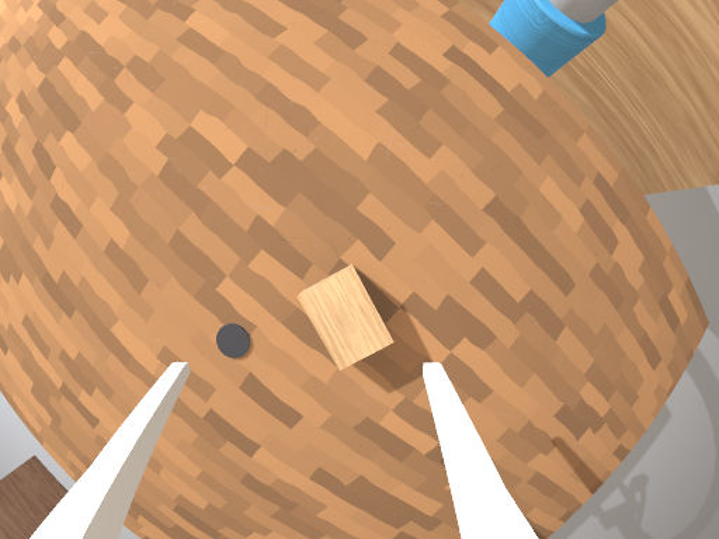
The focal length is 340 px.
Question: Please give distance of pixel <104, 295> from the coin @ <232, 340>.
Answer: Roughly 11.4 centimetres.

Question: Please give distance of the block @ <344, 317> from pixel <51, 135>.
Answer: Roughly 30.4 centimetres.

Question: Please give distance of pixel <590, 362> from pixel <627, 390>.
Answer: Roughly 6.8 centimetres.

